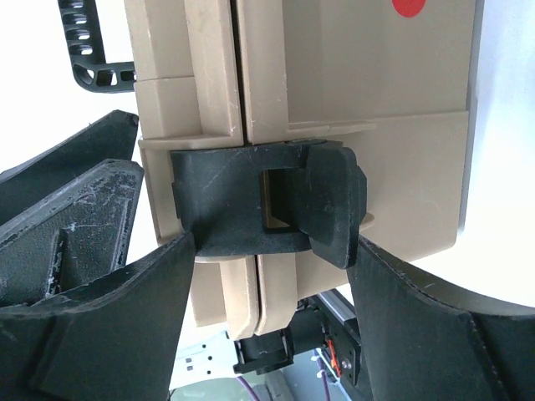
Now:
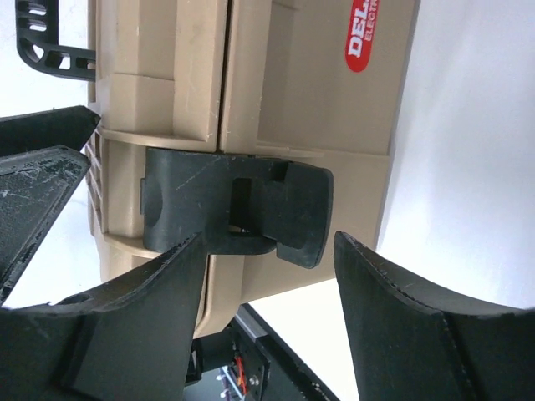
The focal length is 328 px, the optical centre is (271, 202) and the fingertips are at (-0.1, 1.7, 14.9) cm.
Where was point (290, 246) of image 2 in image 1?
[321, 241]
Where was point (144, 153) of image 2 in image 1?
[170, 158]
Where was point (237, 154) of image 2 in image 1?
[265, 144]
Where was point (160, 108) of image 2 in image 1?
[185, 108]
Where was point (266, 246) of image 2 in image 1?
[306, 241]
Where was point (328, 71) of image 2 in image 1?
[372, 24]
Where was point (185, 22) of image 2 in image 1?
[192, 11]
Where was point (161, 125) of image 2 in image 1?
[189, 126]
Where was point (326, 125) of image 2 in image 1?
[378, 90]
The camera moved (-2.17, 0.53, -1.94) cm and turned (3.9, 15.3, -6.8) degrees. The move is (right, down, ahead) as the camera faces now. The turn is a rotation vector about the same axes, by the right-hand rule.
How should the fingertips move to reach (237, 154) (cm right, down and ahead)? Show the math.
Match in image 1: (265, 144)
Lens distortion: small
Without the rotation = (265, 144) rotated by (-3.9, -15.3, 6.8) degrees = (181, 159)
Parallax in x = 181 - 237 = -56 px
Pixels from centre = 181 - 271 = -90 px
Depth = (focal length * move right - pixels from centre * move ahead) / parallax = (328 * (-2.17) - (-90) * (-1.94)) / (-56) = (-711.76 - 174.6) / (-56) = -886.36 / (-56) = 15.8 cm
Right of the camera = (x - centre x) * depth / focal length = (237 - 271) * 15.8 / 328 = -1.6 cm
Down from the camera = (y - centre y) * depth / focal length = (154 - 202) * 15.8 / 328 = -2.3 cm
Offset = (right, down, depth) - fingertips = (-1.6, -2.3, 15.8) - (-0.1, 1.7, 14.9) = (-1.5, -4.0, 0.9) cm
Between the fingers? no
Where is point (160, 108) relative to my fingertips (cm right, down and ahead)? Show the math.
Match in image 1: (185, 108)
Lens distortion: small
Without the rotation = (185, 108) rotated by (-3.9, -15.3, 6.8) degrees = (97, 107)
Parallax in x = 97 - 160 = -63 px
Pixels from centre = 97 - 271 = -174 px
Depth = (focal length * move right - pixels from centre * move ahead) / parallax = (328 * (-2.17) - (-174) * (-1.94)) / (-63) = (-711.76 - 337.56) / (-63) = -1049.32 / (-63) = 16.7 cm
Right of the camera = (x - centre x) * depth / focal length = (160 - 271) * 16.7 / 328 = -5.7 cm
Down from the camera = (y - centre y) * depth / focal length = (108 - 202) * 16.7 / 328 = -4.8 cm
Offset = (right, down, depth) - fingertips = (-5.7, -4.8, 16.7) - (-0.1, 1.7, 14.9) = (-5.6, -6.5, 1.8) cm
Between the fingers? no
